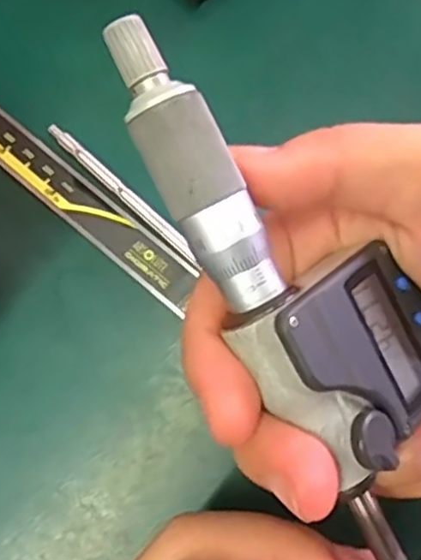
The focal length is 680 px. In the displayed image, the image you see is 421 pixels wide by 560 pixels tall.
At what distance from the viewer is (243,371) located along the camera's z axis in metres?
0.149

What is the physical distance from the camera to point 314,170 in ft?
0.506

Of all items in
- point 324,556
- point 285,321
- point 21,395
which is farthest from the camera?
point 21,395

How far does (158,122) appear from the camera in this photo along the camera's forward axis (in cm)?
14.2

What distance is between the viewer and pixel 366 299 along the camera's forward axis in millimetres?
159

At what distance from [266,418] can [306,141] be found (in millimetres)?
64

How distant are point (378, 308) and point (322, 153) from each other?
0.039 m

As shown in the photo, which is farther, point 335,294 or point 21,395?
point 21,395

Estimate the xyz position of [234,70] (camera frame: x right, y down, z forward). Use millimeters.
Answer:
(10, -85, 270)

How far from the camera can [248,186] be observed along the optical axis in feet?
0.504

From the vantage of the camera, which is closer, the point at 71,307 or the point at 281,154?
the point at 281,154

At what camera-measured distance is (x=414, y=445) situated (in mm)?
157

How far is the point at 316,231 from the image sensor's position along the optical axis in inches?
6.79

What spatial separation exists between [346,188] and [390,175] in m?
0.011

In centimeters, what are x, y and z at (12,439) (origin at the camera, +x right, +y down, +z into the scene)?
(-6.9, 5.5, 24.9)

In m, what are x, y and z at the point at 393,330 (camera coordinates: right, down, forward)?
(0.044, 0.012, 0.162)

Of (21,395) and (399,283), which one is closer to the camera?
(399,283)

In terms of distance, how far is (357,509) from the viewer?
0.159 meters

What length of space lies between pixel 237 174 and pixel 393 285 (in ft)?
0.155

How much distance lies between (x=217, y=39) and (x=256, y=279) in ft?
0.515

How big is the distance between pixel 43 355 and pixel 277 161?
0.132 meters

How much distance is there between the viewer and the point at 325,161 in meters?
0.153

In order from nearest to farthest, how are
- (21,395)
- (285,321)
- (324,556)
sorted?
(285,321)
(324,556)
(21,395)
